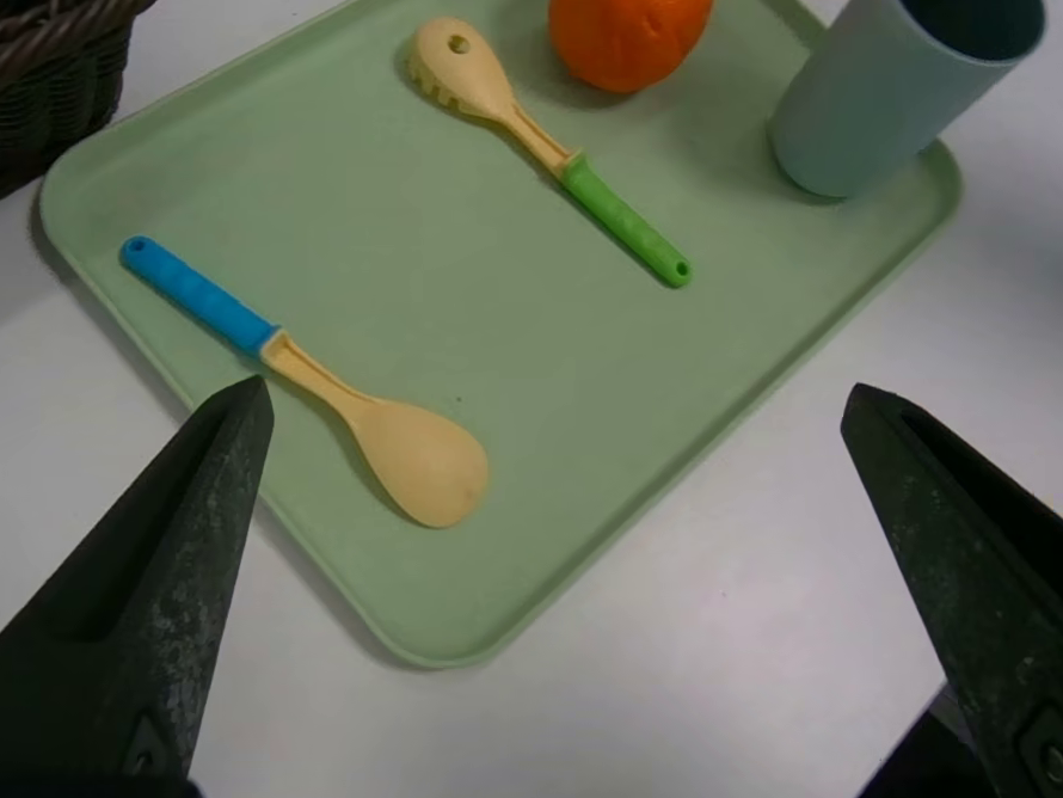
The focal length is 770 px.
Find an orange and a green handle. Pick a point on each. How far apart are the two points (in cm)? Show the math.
Orange: pixel (624, 36), depth ≈ 33.7 cm
Green handle: pixel (597, 197), depth ≈ 35.6 cm
Gap across the image ≈ 6.6 cm
Depth gap = 35.6 - 33.7 = 1.9 cm
Distance = √(gap across the image² + depth gap²) = √(6.6² + 1.9²) = 6.9 cm
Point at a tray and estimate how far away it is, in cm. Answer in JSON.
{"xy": [358, 209], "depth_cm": 34.4}
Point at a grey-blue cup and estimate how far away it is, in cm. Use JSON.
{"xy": [915, 51], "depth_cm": 29.6}
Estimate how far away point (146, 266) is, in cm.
31.1
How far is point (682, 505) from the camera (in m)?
0.331
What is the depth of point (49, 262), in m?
0.316
